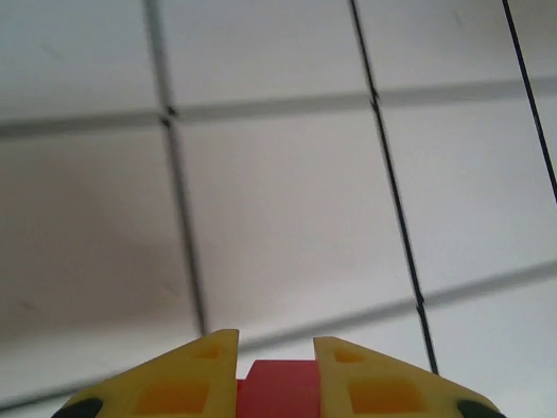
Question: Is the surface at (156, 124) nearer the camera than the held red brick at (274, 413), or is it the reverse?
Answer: It looks like the held red brick at (274, 413) is nearer.

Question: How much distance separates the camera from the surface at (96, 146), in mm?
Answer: Close to 166 millimeters.

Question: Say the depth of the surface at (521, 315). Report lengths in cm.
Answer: Somewhere near 21.2 centimeters.

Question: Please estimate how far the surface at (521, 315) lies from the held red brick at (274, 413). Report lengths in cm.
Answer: The distance is about 19.5 centimeters.

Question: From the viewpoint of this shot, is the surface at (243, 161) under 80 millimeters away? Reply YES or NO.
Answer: NO

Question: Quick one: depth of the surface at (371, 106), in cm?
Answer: Close to 20.6 centimeters.

